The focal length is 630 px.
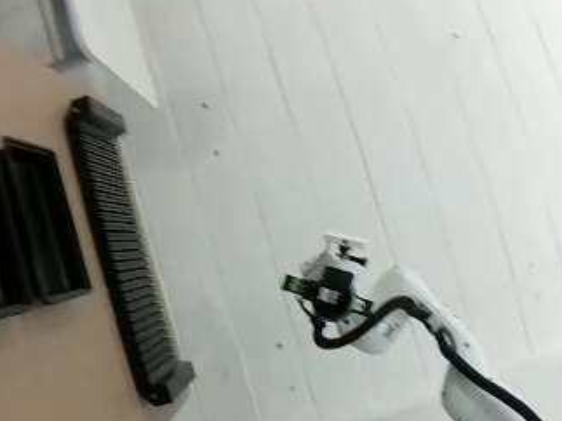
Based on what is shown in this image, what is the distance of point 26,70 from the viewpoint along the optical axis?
0.80 meters

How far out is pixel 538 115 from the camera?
6.696 feet

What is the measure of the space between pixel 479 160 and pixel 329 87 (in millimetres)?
555

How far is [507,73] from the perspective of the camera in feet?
6.75

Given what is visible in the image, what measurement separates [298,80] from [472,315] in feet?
3.18

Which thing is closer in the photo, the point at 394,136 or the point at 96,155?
the point at 96,155

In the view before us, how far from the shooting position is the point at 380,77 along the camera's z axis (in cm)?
207.5

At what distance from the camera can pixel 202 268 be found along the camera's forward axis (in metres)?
2.08

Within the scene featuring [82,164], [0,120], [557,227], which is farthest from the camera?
[557,227]

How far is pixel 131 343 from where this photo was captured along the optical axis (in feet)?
2.86

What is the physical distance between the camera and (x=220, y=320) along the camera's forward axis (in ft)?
6.77

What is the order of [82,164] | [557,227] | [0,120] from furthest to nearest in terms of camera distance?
[557,227] → [82,164] → [0,120]

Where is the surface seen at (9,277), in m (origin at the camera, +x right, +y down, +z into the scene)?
(-0.264, 0.062, 0.571)

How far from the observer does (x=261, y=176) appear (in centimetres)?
207.7

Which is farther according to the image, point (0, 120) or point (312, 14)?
point (312, 14)

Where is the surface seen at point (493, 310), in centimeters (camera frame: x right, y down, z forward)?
(70.7, 32.1, 199.0)

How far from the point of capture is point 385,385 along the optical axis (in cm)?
199.8

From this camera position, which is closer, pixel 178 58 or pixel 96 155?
pixel 96 155

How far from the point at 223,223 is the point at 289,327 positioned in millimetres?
408

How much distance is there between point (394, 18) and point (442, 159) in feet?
1.69

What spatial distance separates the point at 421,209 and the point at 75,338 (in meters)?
1.50

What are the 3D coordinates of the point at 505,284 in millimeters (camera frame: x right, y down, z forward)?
(749, 235, 1996)

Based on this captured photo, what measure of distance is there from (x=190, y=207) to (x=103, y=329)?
129.3 cm
